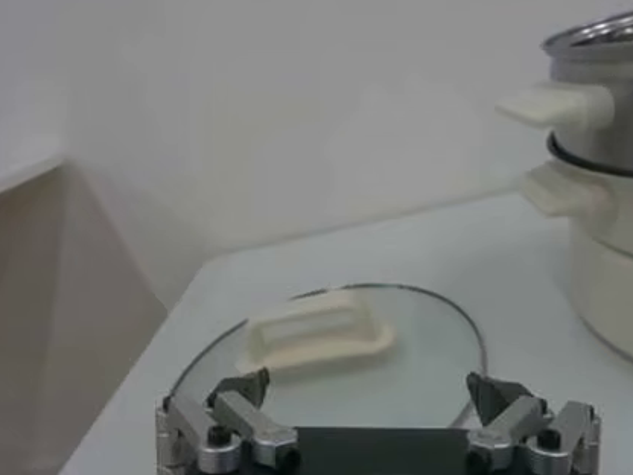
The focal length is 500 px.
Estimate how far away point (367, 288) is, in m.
0.551
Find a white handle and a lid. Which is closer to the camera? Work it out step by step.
White handle: at (556, 104), depth ≈ 29.4 cm
Lid: at (397, 387), depth ≈ 39.9 cm
Comparison: 29.4 < 39.9
Closer to the camera: white handle
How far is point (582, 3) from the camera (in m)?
0.604
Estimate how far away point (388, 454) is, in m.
0.146
